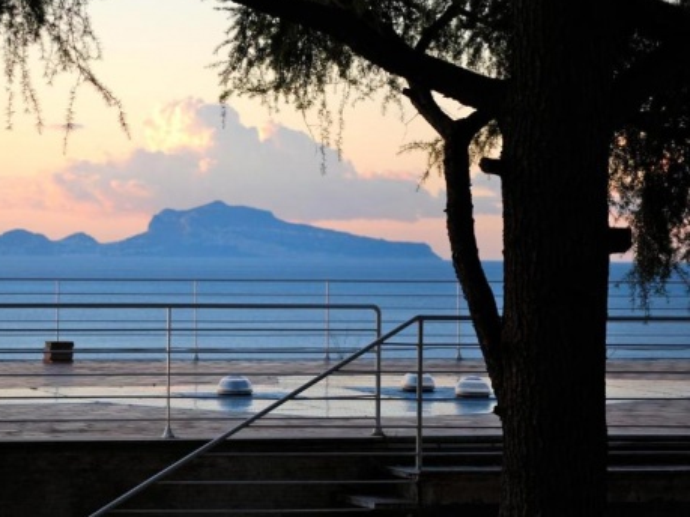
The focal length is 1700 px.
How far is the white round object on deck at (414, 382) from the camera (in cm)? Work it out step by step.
Opposite edges: (402, 383), (435, 383)
Physical size ≈ 30.0 cm
Size in pixels = 435 − 402 = 33 px
Distance = focal length × physical size ÷ size in pixels = 1700 × 30.0 ÷ 33 = 1545.5 cm
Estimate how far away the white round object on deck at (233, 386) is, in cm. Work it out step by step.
Opposite edges: (217, 389), (253, 389)
Physical size ≈ 30.1 cm
Size in pixels = 253 − 217 = 36 px
Distance = focal length × physical size ÷ size in pixels = 1700 × 30.1 ÷ 36 = 1421.4 cm
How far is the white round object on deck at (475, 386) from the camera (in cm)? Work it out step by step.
Opposite edges: (454, 389), (491, 389)
Physical size ≈ 32.1 cm
Size in pixels = 491 − 454 = 37 px
Distance = focal length × physical size ÷ size in pixels = 1700 × 32.1 ÷ 37 = 1474.9 cm
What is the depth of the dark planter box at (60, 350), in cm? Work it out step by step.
Opposite edges: (43, 352), (73, 352)
Physical size ≈ 32.7 cm
Size in pixels = 73 − 43 = 30 px
Distance = focal length × physical size ÷ size in pixels = 1700 × 32.7 ÷ 30 = 1853.0 cm
